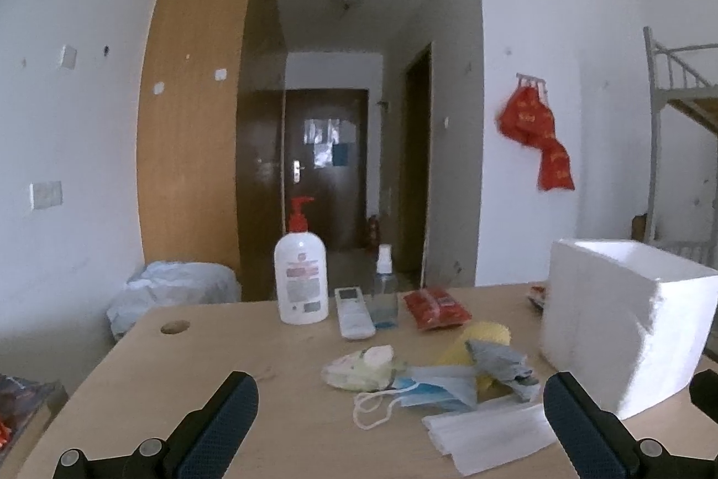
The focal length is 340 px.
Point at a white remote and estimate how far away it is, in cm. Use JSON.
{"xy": [356, 325], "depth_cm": 49.2}
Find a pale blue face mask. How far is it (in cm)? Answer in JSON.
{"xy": [445, 388], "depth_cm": 31.9}
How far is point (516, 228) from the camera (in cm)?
184.8
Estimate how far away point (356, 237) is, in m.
4.251
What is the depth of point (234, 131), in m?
1.430
